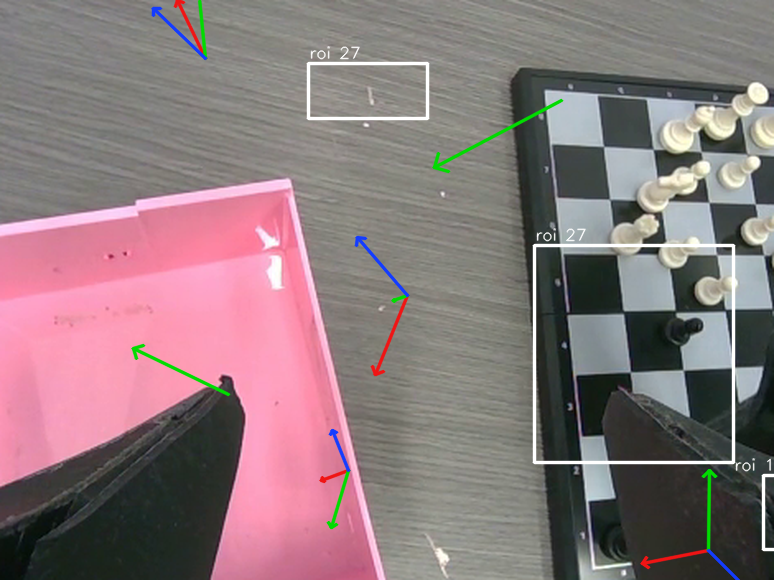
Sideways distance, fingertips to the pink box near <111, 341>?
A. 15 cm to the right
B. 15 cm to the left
B
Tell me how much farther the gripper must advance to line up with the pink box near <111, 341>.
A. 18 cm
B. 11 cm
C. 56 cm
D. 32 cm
B
